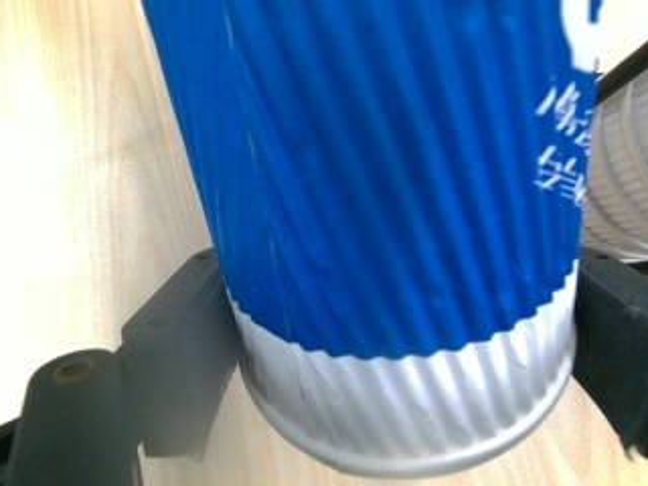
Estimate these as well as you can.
Q1. How much deeper does the point at 51,215 sit in the image than the point at 480,412?
1: 28cm 2: 13cm 3: 7cm
A1. 2: 13cm

Q2. is the camera less than 30cm away from the point at 175,248
1: Yes 2: No
A2. 1: Yes

Q3. the depth at the point at 476,134?
1: 32cm 2: 9cm 3: 17cm 4: 5cm
A3. 4: 5cm

Q4. What is the distance between the point at 325,363 and the point at 51,215, measured point to point?
1: 18cm 2: 137cm 3: 36cm 4: 70cm
A4. 1: 18cm

Q5. Work out how far the point at 197,213 is from the camera's viewpoint.
1: 20cm 2: 46cm 3: 13cm 4: 30cm
A5. 1: 20cm

Q6. What depth does the camera see the point at 325,363 at?
1: 6cm 2: 9cm 3: 4cm
A6. 1: 6cm

Q7. How far away does the point at 235,262 sit from the point where this was shot?
A7. 6cm.

Q8. what's the real distance the point at 476,134 to the point at 175,248
1: 30cm 2: 6cm 3: 17cm 4: 10cm
A8. 3: 17cm

